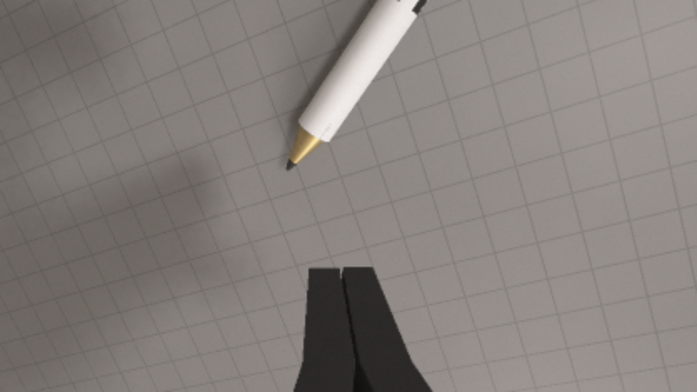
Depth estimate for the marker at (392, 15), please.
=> Close to 16.8 centimeters.
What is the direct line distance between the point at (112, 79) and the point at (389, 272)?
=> Roughly 14.2 centimeters in a straight line.
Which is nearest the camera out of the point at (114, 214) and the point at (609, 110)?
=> Closer: the point at (609, 110)
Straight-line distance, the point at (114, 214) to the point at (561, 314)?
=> Roughly 19.5 centimeters.
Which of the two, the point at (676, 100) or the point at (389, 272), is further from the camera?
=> The point at (389, 272) sits farther back.
